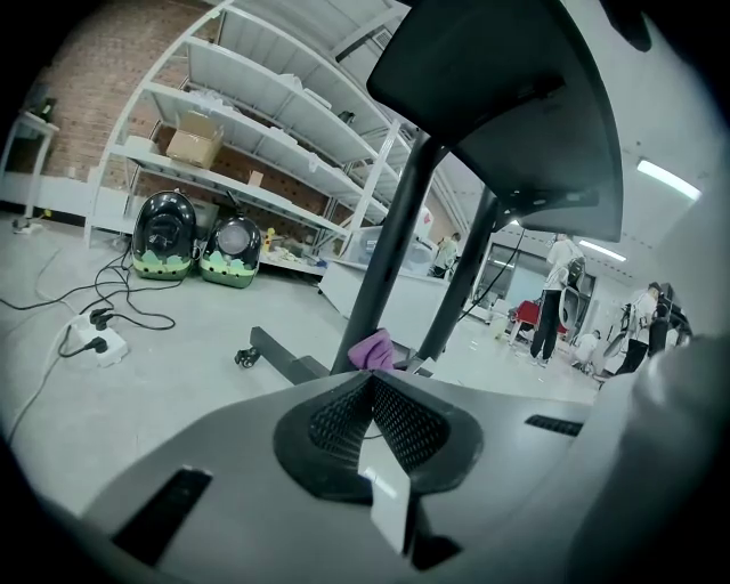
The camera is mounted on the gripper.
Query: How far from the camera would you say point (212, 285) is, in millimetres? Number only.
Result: 752
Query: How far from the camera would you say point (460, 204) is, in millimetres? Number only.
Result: 4156
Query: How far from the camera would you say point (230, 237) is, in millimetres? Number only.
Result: 770
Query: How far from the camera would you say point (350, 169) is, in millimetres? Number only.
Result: 1937
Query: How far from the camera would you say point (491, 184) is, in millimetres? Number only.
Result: 269
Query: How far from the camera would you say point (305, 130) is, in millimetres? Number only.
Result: 1319
